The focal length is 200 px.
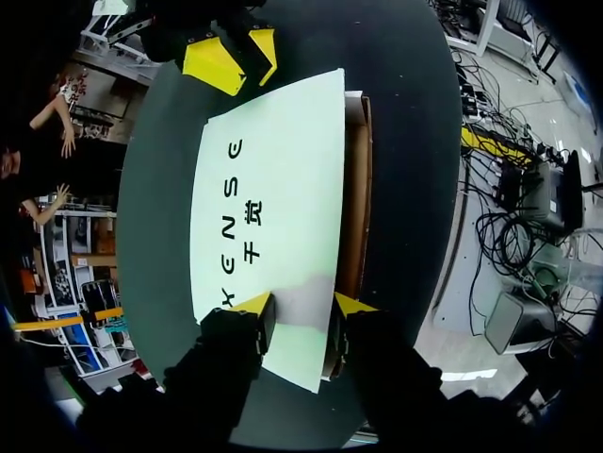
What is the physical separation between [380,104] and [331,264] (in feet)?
0.441

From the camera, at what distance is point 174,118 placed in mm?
246

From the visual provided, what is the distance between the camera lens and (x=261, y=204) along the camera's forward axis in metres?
0.104

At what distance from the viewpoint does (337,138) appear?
0.082 metres

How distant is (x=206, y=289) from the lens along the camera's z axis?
13.5 cm

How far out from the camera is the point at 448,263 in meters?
0.674

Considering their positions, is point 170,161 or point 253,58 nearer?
point 253,58

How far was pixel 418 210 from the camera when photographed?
0.414 ft

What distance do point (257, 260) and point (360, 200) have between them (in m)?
0.078

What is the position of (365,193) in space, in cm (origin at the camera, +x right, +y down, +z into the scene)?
(4.2, -1.9, 13.1)

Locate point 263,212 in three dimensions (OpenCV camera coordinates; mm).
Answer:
(-21, -5, 103)

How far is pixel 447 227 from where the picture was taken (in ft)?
0.387

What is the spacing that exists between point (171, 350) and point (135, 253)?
209 mm

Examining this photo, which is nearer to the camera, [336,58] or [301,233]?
[301,233]

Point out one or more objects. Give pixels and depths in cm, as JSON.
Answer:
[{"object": "brown side wall", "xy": [355, 198], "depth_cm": 13.4}]

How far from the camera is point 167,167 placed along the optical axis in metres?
0.243

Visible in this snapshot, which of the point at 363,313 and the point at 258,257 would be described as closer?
the point at 363,313

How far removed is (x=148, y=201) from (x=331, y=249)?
1.110 feet
